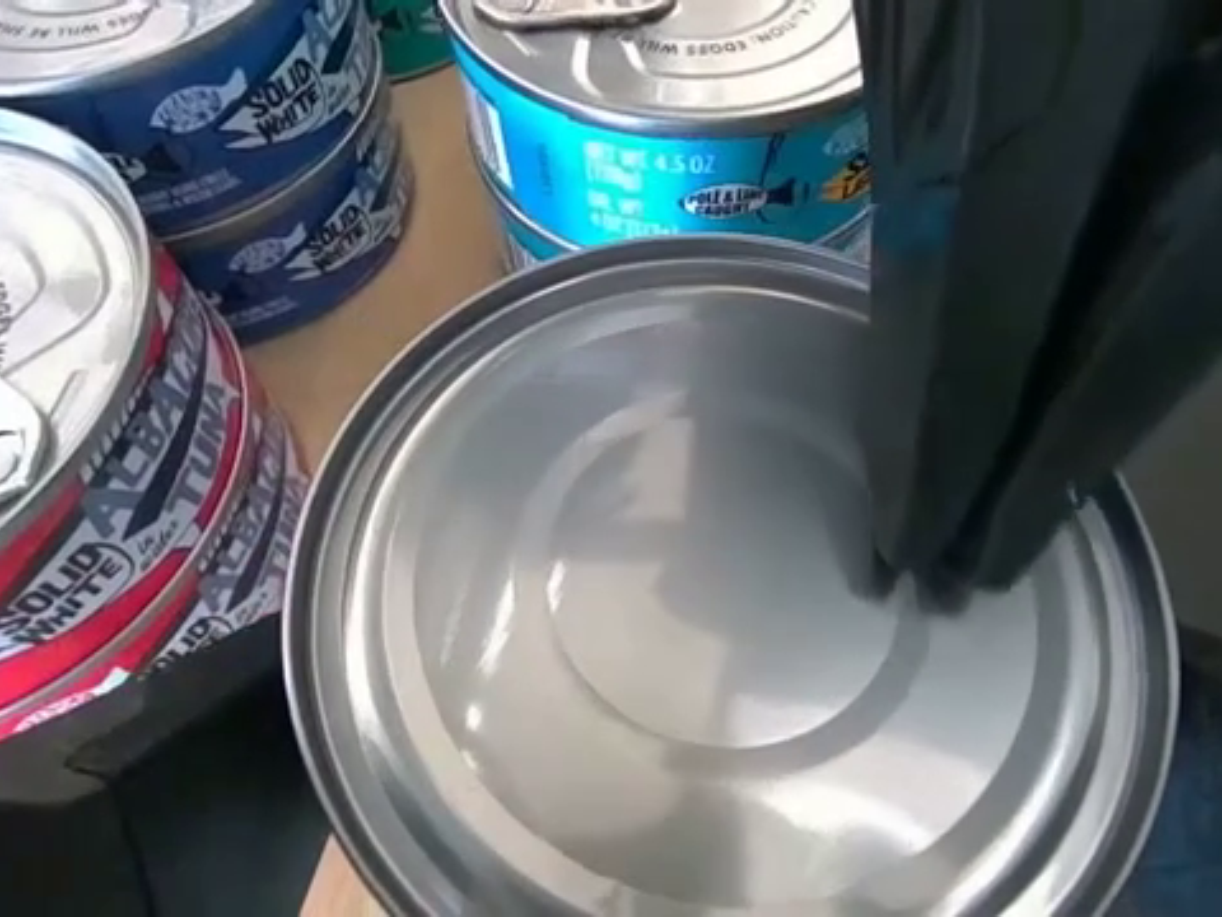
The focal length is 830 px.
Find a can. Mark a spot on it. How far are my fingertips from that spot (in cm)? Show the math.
Where the fingertips would meet: pixel (707, 611), depth ~ 11.0 cm
Can: pixel (637, 714), depth ~ 8.8 cm
Forward = object depth - fingertip depth = 8.8 - 11.0 = -2.2 cm
Right of the fingertips ~ -0.9 cm
Down from the fingertips ~ 0.7 cm
Distance = sqrt(forward**2 + right**2 + down**2) = sqrt((-2.2)**2 + (-0.9)**2 + 0.7**2) = 2.5 cm
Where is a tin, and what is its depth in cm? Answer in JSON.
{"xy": [678, 126], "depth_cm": 11.1}
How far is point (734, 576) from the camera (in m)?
0.093
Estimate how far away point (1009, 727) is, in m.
0.083
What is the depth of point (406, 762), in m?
0.083
